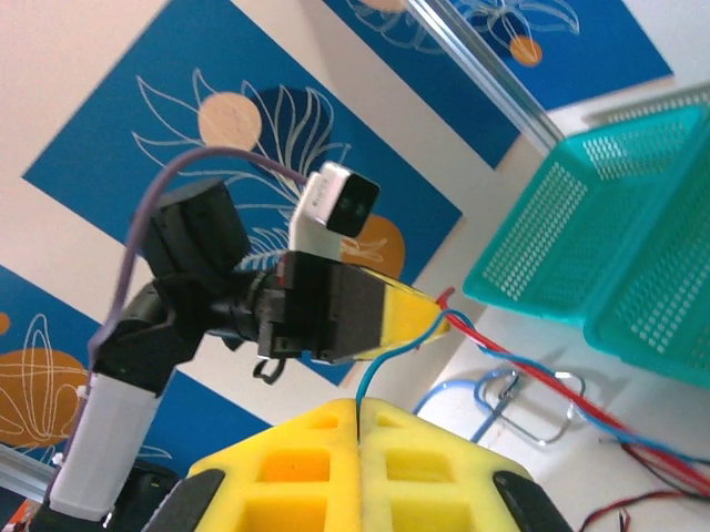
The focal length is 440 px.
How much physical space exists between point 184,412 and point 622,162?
85.1cm

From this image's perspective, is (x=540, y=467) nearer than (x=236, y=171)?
Yes

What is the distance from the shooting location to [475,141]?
33.28 inches

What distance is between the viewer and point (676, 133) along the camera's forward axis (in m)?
0.608

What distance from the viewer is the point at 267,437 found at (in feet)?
0.243

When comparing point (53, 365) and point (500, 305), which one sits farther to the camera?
point (53, 365)

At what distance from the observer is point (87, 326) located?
2.251 ft

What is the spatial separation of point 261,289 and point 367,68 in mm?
595

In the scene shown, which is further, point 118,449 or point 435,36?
point 435,36

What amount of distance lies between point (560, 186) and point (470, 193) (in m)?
0.161

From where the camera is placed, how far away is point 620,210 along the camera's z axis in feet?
2.310

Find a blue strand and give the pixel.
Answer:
(372,371)

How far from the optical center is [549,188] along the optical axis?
2.532ft

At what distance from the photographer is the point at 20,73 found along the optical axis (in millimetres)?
621

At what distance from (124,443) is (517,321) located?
1.985ft

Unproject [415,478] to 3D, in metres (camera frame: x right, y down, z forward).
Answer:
(0.011, 0.036, 0.074)

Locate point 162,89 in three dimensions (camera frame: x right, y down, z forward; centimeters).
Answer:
(-29.8, -27.7, 67.7)

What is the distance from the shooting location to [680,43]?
0.565m
